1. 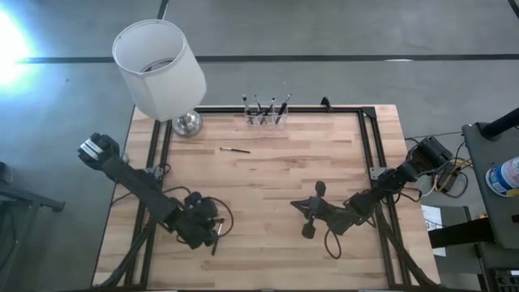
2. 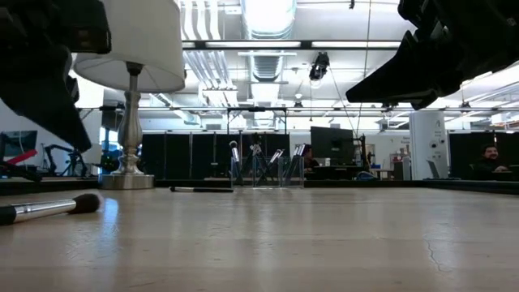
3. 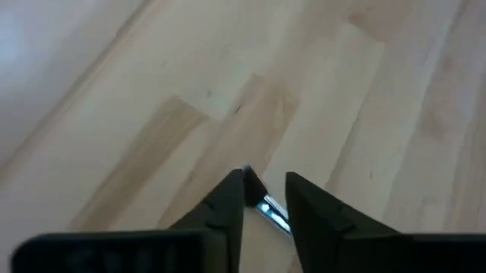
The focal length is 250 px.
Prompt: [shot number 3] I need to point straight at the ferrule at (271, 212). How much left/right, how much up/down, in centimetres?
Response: Adjust 0.7 cm to the right and 4.6 cm down.

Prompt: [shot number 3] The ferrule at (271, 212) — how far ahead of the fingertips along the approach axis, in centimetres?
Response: About 3.9 cm, forward only.

